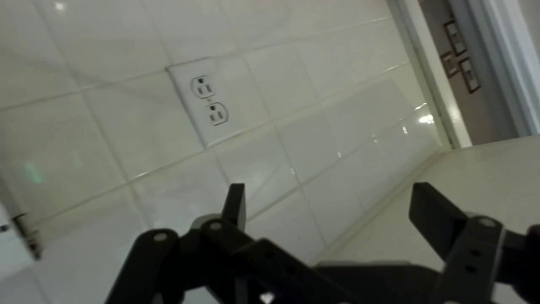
The length of the outlet near column 214, row 117 is what?
A) 121 millimeters B) 242 millimeters
Answer: A
